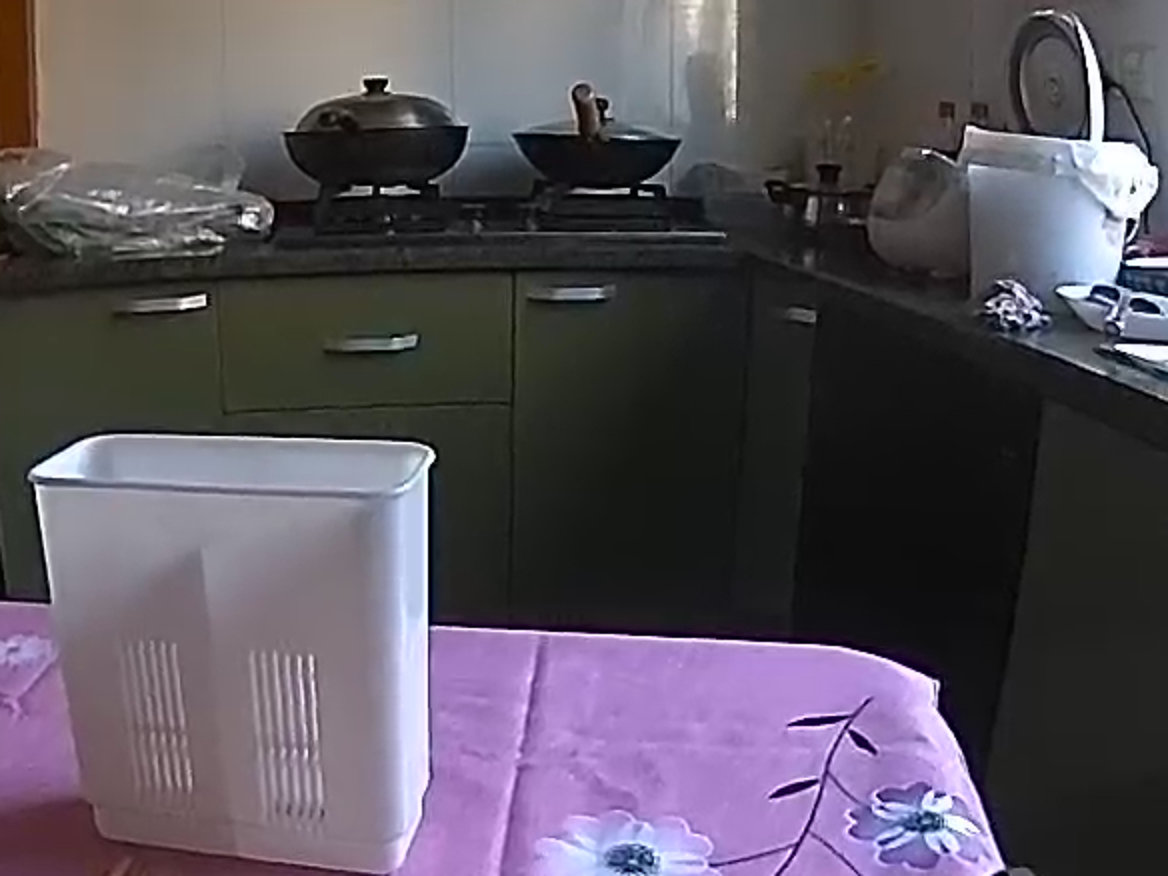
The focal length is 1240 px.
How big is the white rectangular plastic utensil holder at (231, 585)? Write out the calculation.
Real size ≈ 16.4 cm
Opposite edges: (226, 853), (232, 437)
Size in the image = sqrt((232 - 226)^2 + (853 - 437)^2) = 416 px
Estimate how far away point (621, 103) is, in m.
2.364
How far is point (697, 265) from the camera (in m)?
1.943
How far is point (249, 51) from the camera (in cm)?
225.6
